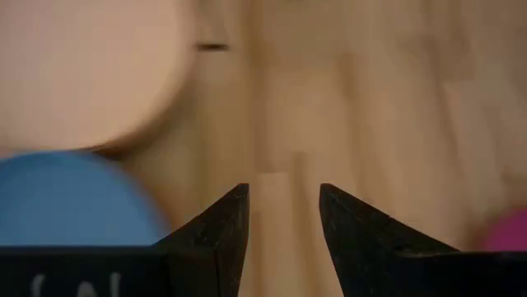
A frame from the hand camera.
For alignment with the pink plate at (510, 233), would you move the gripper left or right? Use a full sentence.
The pink plate at (510, 233) lies to the gripper's right.

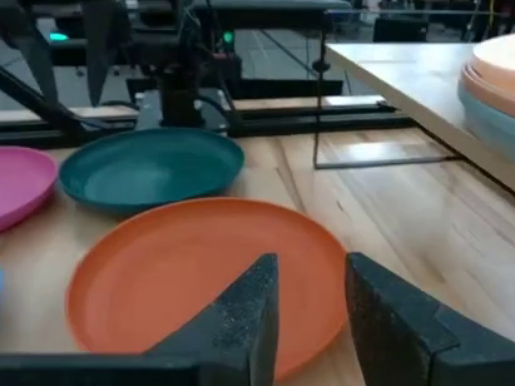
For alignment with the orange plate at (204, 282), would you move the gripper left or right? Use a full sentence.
The orange plate at (204, 282) lies to the gripper's left.

